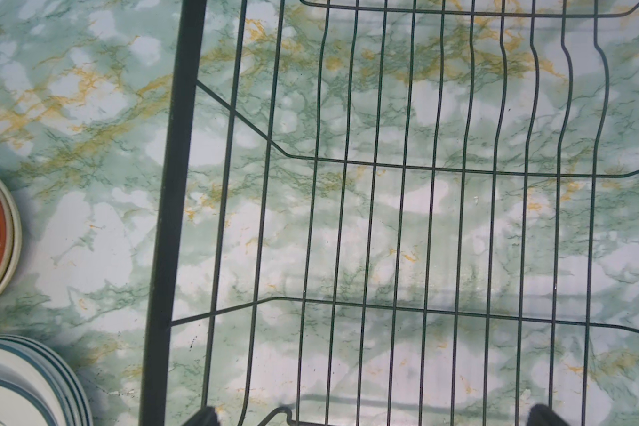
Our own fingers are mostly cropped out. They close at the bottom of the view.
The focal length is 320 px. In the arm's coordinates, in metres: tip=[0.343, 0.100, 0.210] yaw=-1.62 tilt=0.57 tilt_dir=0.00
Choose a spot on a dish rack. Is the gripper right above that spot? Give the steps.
Dish rack: at (445, 149)
Where the gripper would land: (372, 327)
Error right in the image ≈ 0.066 m
Error up in the image ≈ 0.153 m
Image right, in the arm's axes = (cos(yaw), sin(yaw)) = (cos(-1.62), sin(-1.62)) = (-0.049, -0.999)
Image up, in the arm's axes = (-sin(yaw), cos(yaw)) = (0.999, -0.049)
Move = error right × image right + error up × image up = 0.066 × (-0.049, -0.999) + 0.153 × (0.999, -0.049) = (0.150, -0.073) m
Goal = tip + move = (0.343, 0.100) + (0.150, -0.073) = (0.493, 0.027) m
Length of the move = √(0.150² + (-0.073)²) = 0.167 m
Lined up (within 0.02 m)? 0.167 ≥ 0.02, so no
